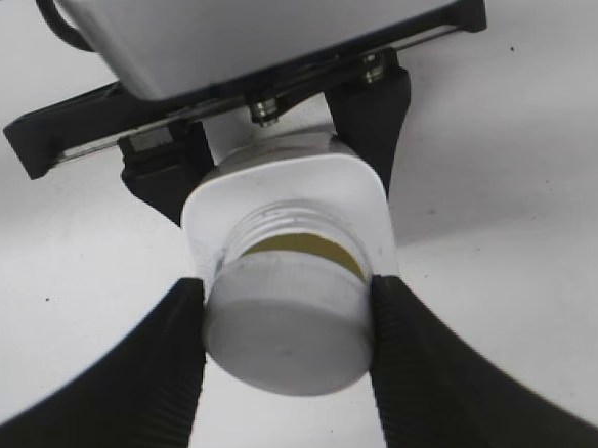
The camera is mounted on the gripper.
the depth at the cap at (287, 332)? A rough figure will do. 10 cm from the camera.
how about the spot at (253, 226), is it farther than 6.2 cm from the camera yep
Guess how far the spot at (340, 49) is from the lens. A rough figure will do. Estimated at 15 cm.
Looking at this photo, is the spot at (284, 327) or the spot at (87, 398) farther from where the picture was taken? It would be the spot at (284, 327).
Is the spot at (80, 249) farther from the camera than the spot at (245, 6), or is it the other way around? The spot at (80, 249) is further away.
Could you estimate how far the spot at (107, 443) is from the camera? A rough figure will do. I'd say 6 cm.
